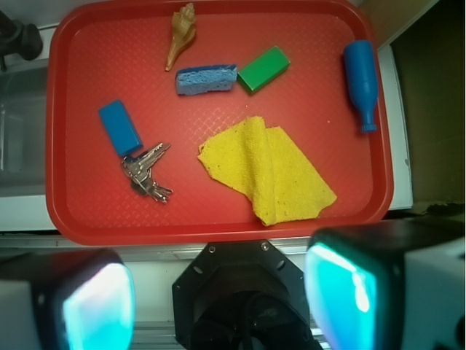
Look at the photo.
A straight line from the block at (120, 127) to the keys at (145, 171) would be 6cm long.
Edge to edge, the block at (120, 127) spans 3cm.
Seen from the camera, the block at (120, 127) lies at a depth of 28cm.
